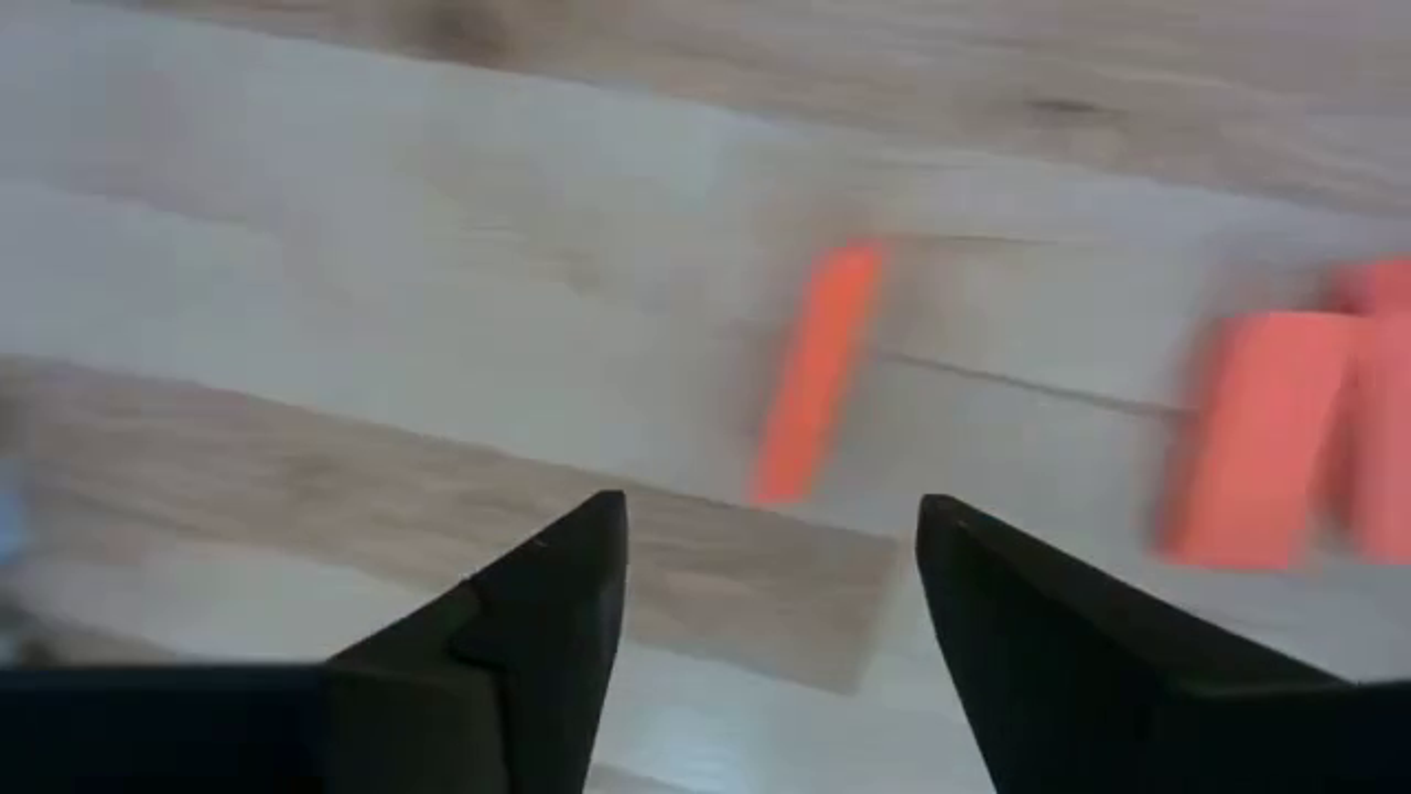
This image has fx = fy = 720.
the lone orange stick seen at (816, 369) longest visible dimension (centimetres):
6
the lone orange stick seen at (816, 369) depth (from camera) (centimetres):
16
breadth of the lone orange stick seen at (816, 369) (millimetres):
15
